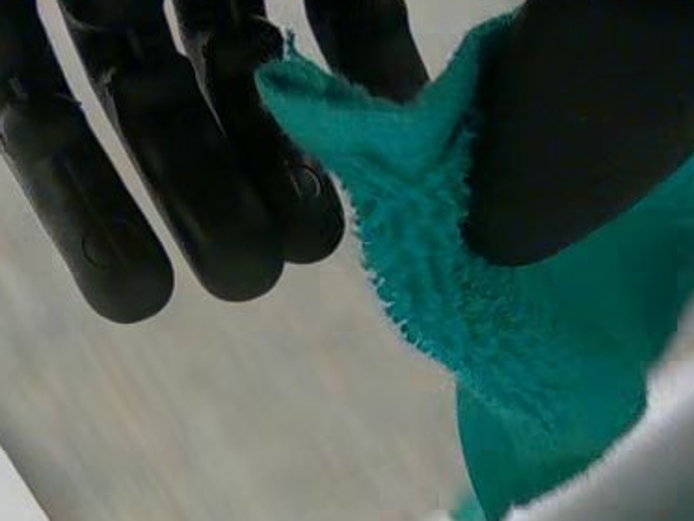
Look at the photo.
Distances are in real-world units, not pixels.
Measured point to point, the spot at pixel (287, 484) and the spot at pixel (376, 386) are eleven centimetres apart.
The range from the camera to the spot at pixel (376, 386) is fifty-eight centimetres.
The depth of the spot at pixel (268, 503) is fifty-eight centimetres.
